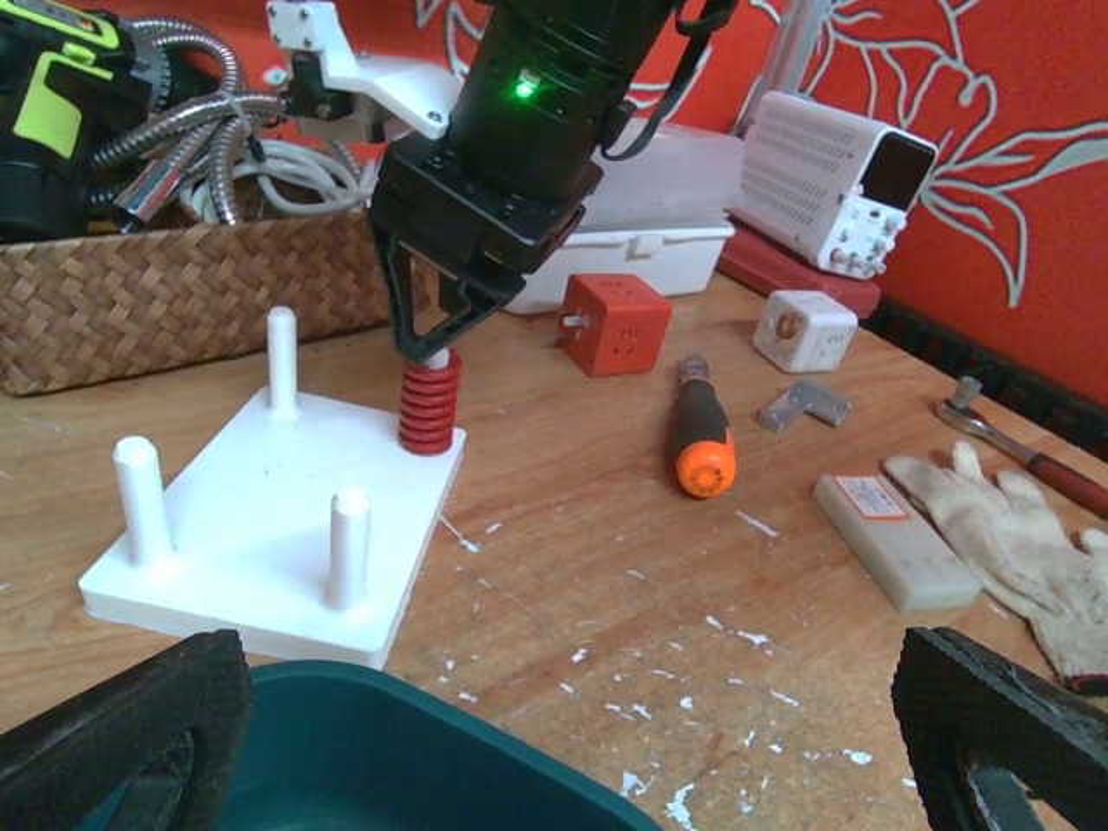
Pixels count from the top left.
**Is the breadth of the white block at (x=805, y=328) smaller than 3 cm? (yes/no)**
no

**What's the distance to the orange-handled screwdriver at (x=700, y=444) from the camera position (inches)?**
Estimated at 15 in.

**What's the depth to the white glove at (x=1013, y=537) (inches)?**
About 17 in.

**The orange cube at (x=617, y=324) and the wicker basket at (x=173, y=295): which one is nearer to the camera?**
The wicker basket is nearer the lens.

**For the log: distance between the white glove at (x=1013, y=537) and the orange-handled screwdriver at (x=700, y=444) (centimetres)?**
Best guess: 22 cm.

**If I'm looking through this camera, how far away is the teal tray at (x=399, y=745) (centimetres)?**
20 cm or so.

